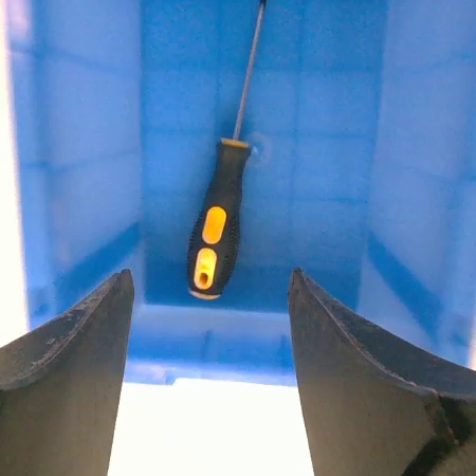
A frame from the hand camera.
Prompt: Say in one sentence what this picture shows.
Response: A view from a gripper looking down at a black and yellow-orange screwdriver in a blue bin.

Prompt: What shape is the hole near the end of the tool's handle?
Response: A small oval

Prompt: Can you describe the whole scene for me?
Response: A screwdriver with a black and yellow-orange handle lies inside a blue bin, its thin metal shaft pointing toward the top of the picture. Two dark gripper fingers reach in from the bottom corners. The area just outside the bin at the bottom is bright white.

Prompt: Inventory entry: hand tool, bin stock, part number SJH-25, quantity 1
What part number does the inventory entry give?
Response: SJH-25

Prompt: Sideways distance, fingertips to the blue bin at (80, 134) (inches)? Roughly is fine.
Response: Close to 2 inches left.

